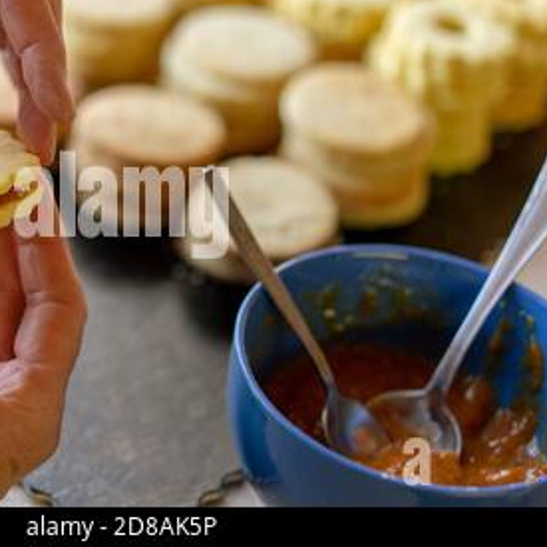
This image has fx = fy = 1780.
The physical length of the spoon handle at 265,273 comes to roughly 0.087 metres.
